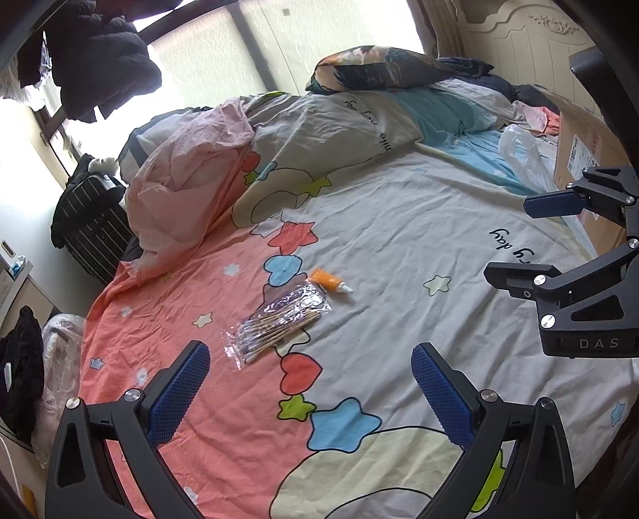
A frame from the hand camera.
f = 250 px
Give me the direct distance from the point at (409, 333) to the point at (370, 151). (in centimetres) 39.1 centimetres
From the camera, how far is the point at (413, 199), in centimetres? 36.0 centimetres
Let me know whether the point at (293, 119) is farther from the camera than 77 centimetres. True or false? false
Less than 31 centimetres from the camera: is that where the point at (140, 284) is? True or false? false
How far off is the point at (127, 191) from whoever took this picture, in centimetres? 43.0 centimetres
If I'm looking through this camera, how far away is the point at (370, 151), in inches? 18.1 inches
